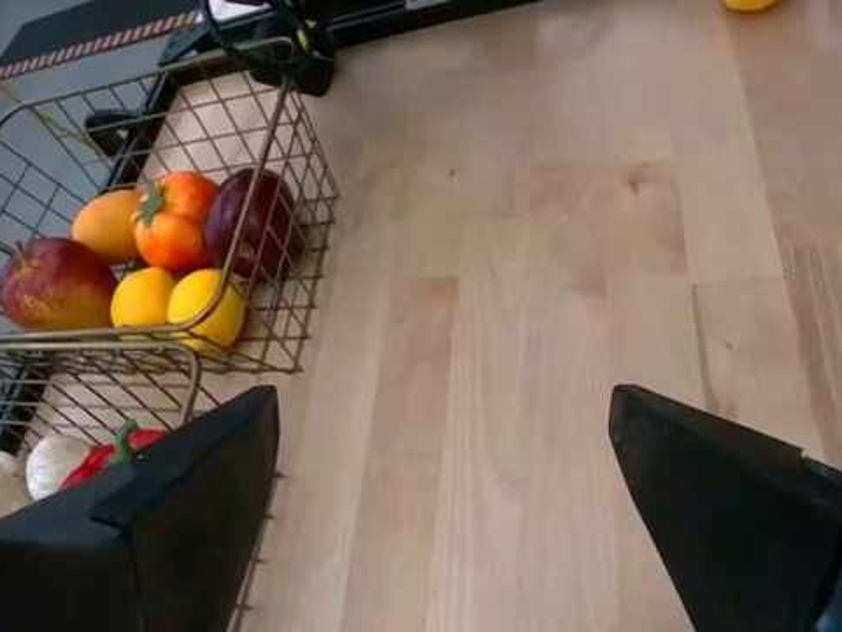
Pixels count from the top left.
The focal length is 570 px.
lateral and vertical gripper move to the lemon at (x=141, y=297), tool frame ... Left by 19.6 centimetres / down by 7.0 centimetres
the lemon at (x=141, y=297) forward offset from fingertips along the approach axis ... 29.8 centimetres
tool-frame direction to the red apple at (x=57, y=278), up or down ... Down
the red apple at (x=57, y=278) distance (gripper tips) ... 40.2 centimetres
